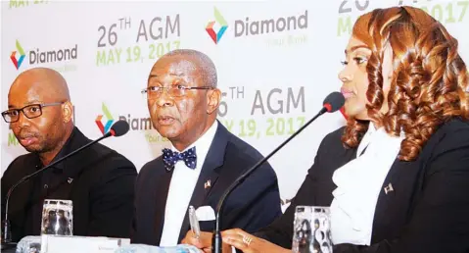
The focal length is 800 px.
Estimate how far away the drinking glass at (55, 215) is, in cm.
320.1
